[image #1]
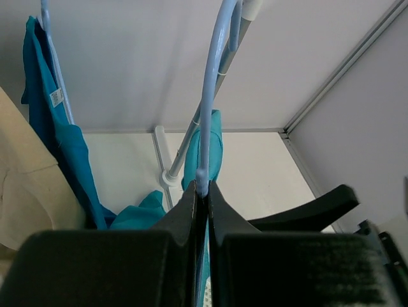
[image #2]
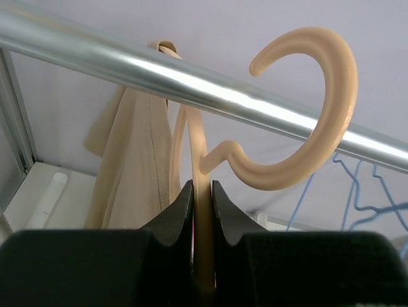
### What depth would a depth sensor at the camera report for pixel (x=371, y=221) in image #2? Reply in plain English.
Looks like 73.0 centimetres.

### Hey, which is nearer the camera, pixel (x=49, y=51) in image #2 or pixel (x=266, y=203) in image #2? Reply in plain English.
Going with pixel (x=49, y=51) in image #2.

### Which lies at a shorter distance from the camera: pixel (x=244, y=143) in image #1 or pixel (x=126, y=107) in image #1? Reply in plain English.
Pixel (x=126, y=107) in image #1 sits closer.

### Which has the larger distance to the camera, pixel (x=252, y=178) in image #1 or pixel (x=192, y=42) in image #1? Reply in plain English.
Pixel (x=252, y=178) in image #1 is farther.

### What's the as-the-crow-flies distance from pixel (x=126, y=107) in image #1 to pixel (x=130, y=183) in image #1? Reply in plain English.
Around 20.6 centimetres, point to point.

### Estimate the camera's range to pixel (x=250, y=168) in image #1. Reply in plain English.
The depth is 85.2 centimetres.

